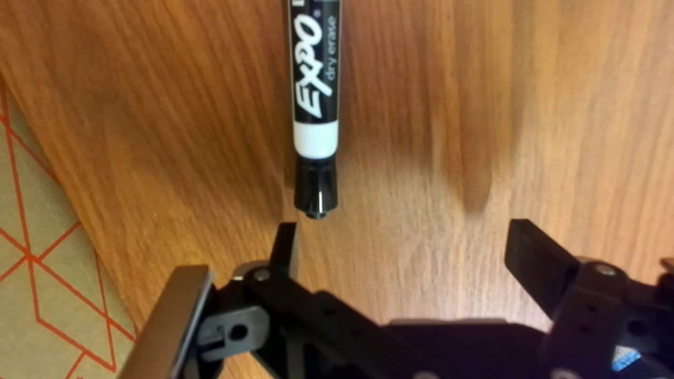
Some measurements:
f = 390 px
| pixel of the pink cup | no pink cup in this image |
